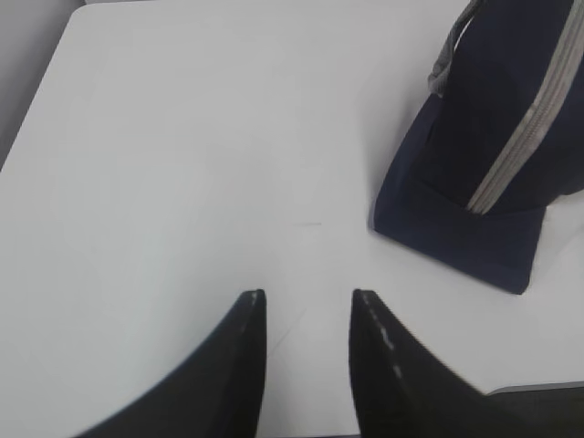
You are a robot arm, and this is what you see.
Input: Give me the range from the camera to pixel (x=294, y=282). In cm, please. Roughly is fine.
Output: 40 cm.
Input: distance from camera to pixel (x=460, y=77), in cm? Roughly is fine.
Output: 29 cm.
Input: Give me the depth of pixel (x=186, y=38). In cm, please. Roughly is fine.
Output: 65 cm.
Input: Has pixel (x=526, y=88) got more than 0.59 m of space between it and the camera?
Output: No.
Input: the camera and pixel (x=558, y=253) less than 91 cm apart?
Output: Yes.
